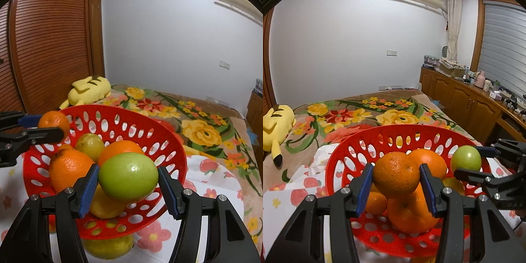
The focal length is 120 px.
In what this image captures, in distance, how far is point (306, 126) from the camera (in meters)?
0.743

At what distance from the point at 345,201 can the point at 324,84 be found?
6.349 ft

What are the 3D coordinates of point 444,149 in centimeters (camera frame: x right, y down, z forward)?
(10.4, 3.7, 24.4)

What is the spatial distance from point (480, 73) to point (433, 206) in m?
1.792

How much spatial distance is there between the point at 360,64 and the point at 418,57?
0.984 metres

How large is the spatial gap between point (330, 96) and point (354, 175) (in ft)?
6.167

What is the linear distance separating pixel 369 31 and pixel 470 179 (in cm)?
194.8

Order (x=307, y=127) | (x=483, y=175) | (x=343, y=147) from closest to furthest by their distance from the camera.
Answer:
(x=483, y=175)
(x=343, y=147)
(x=307, y=127)

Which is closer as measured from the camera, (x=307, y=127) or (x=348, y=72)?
(x=307, y=127)

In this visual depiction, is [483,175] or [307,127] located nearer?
[483,175]

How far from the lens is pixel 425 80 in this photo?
77.90 inches

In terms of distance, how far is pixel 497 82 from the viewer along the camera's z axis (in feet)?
3.459

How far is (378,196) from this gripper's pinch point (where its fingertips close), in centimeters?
6.2

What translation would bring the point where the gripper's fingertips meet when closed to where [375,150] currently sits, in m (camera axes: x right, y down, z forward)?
(-0.041, 0.000, 0.112)

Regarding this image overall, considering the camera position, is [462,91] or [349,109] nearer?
[349,109]

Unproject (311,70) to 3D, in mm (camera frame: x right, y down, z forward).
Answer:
(-1190, -874, 1313)

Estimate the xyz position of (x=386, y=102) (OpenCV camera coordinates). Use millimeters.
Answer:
(-74, -275, 1150)

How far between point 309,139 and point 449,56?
211.7 cm

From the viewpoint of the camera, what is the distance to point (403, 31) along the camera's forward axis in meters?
1.465

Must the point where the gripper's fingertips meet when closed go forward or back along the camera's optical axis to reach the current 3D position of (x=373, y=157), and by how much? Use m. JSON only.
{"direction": "forward", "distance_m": 0.106}

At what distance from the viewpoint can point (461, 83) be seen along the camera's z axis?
1327mm

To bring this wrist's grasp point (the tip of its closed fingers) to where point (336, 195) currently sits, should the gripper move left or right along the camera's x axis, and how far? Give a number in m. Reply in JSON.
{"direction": "left", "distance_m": 0.043}

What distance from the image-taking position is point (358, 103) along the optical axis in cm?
108.0

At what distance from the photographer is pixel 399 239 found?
113mm

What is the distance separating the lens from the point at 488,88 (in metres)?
1.191

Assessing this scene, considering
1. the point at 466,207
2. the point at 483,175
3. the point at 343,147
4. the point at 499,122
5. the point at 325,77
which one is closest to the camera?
the point at 466,207

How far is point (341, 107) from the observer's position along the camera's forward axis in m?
1.007
